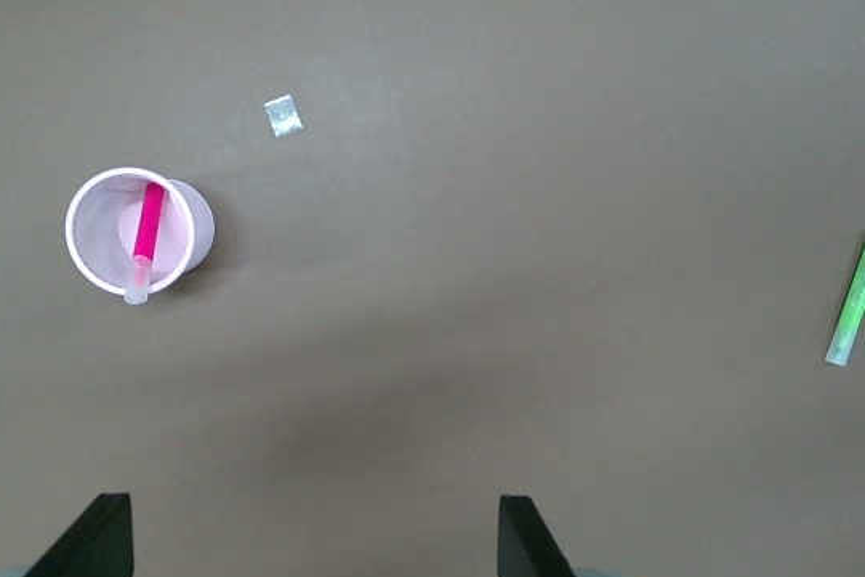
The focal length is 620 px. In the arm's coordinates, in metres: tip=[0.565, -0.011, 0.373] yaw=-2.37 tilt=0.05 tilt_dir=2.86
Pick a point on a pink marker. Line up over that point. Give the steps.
Pink marker: pixel (136, 292)
Spot straight below the gripper: (334, 289)
Error right in the image ~ -0.136 m
Error up in the image ~ 0.018 m
Image right, in the arm's axes = (cos(yaw), sin(yaw)) = (cos(-2.37), sin(-2.37)) = (-0.717, -0.697)
Image up, in the arm's axes = (-sin(yaw), cos(yaw)) = (0.697, -0.717)
Move = error right * image right + error up * image up = -0.136 * (-0.717, -0.697) + 0.018 * (0.697, -0.717) = (0.110, 0.082) m
New position = tip + move = (0.565, -0.011) + (0.110, 0.082) = (0.675, 0.071) m
Length of the move = sqrt(0.110**2 + 0.082**2) = 0.137 m
Already lined up (within 0.02 m)? 0.137 >= 0.02, so no
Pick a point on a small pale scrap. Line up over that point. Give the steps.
Small pale scrap: pixel (282, 114)
Spot straight below the gripper: (334, 289)
Error right in the image ~ -0.040 m
Error up in the image ~ 0.149 m
Image right, in the arm's axes = (cos(yaw), sin(yaw)) = (cos(-2.37), sin(-2.37)) = (-0.717, -0.697)
Image up, in the arm's axes = (-sin(yaw), cos(yaw)) = (0.697, -0.717)
Move = error right * image right + error up * image up = -0.040 * (-0.717, -0.697) + 0.149 * (0.697, -0.717) = (0.133, -0.079) m
New position = tip + move = (0.565, -0.011) + (0.133, -0.079) = (0.698, -0.090) m
Length of the move = sqrt(0.133**2 + (-0.079)**2) = 0.155 m
Already lined up (within 0.02 m)? 0.155 >= 0.02, so no
